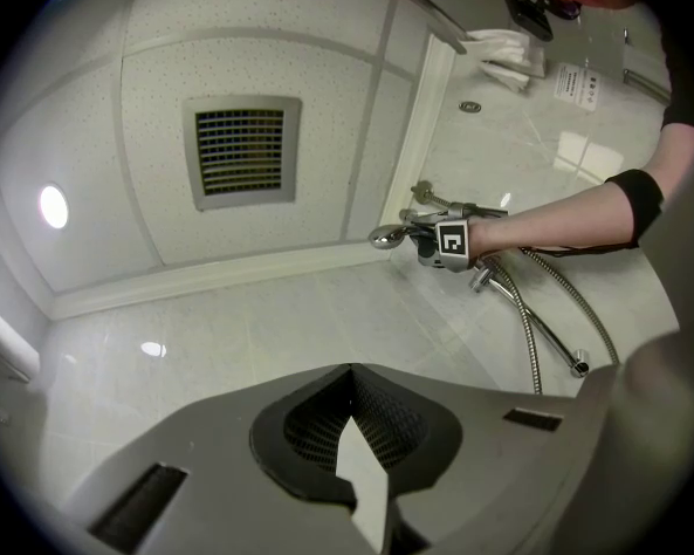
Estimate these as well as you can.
From the camera, how far is the point at (206, 316)? Answer in a sentence.
Answer:
It's roughly 39.3 cm from the lens.
Who is nearer to the camera, the point at (386, 127) or the point at (445, 317)? Tell me briefly.
Answer:
the point at (386, 127)
Say the depth of the point at (460, 317). Tell me briefly.
Answer:
Estimated at 47.8 cm.
Distance of the point at (432, 155) from the lens? Answer in a sentence.
Answer:
I'd estimate 44.5 cm.
Estimate the camera's range to the point at (411, 299). Answer in a sentence.
Answer:
Its depth is about 58.3 cm.
